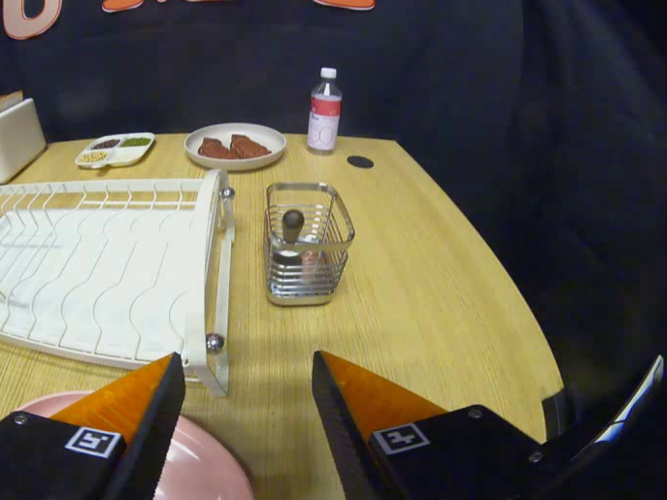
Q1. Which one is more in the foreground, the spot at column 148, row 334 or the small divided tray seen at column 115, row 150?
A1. the spot at column 148, row 334

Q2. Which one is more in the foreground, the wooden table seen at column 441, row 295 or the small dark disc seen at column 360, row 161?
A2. the wooden table

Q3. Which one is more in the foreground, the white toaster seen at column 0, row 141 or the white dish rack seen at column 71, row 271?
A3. the white dish rack

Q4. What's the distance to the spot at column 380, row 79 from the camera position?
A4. 64.8 centimeters

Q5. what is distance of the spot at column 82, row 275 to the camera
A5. 25.5 centimeters

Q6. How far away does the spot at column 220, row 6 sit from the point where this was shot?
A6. 44.4 centimeters

